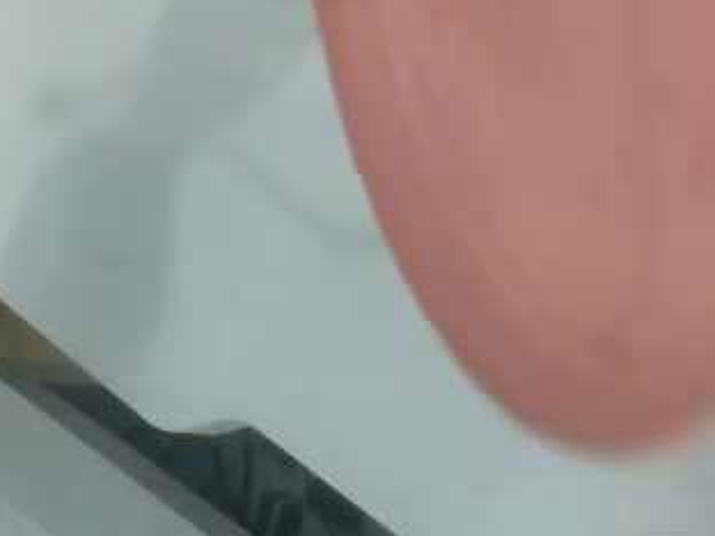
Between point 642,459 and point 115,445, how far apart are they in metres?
1.151

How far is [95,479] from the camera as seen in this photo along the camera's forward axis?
4.505 feet

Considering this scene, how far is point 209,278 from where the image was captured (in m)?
0.540

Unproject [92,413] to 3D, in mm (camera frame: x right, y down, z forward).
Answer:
(-295, 163, 1560)

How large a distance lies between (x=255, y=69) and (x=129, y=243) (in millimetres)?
99

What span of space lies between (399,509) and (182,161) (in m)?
0.193

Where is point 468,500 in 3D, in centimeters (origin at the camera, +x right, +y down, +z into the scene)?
(3.4, 7.1, 42.1)

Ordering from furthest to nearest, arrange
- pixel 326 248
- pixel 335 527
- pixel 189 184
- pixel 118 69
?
pixel 335 527 > pixel 118 69 > pixel 189 184 > pixel 326 248

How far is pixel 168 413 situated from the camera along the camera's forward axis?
1.790 feet

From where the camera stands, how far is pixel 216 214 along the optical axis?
54.3cm

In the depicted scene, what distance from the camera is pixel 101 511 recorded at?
1.322 metres

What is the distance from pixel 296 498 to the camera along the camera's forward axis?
1.561 meters

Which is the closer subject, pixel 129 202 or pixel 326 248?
pixel 326 248

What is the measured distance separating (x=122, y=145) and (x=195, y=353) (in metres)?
0.113

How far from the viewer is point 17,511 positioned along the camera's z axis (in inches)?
52.66

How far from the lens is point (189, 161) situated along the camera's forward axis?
56.2 centimetres

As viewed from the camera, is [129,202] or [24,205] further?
[24,205]
